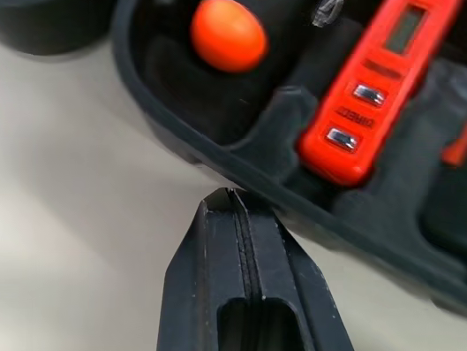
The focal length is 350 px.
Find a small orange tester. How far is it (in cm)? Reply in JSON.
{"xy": [373, 86], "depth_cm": 10.1}
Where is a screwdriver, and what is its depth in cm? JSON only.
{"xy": [252, 4], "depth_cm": 10.3}
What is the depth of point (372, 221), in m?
0.094
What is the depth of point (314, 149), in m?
0.100
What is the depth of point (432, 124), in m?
0.102
